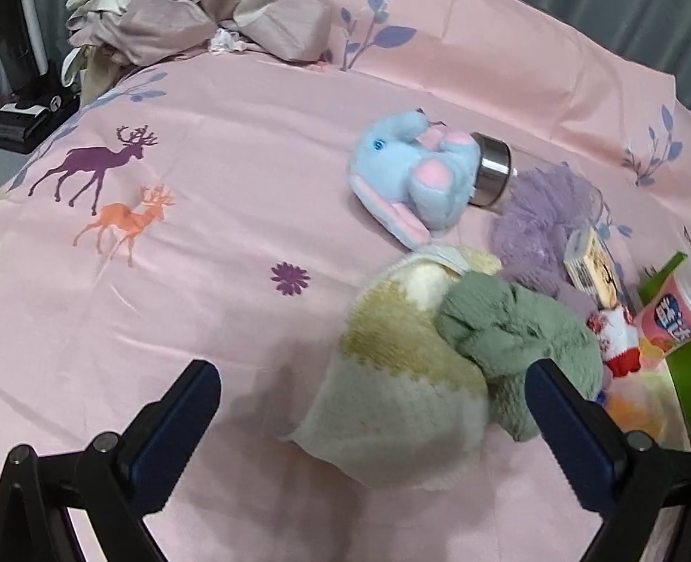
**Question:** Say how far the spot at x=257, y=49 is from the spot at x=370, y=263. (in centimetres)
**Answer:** 36.2 centimetres

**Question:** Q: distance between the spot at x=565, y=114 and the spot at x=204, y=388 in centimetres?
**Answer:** 65.2 centimetres

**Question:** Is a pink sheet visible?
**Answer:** yes

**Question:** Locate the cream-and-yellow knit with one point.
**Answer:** x=401, y=376

